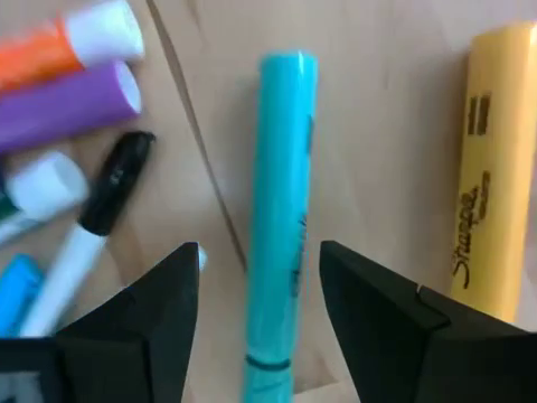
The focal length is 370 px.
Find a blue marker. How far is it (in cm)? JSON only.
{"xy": [288, 85], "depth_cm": 10.5}
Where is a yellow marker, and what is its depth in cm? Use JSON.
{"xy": [507, 59], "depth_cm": 9.9}
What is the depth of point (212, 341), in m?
0.129
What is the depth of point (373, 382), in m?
0.077
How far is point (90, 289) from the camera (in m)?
0.132
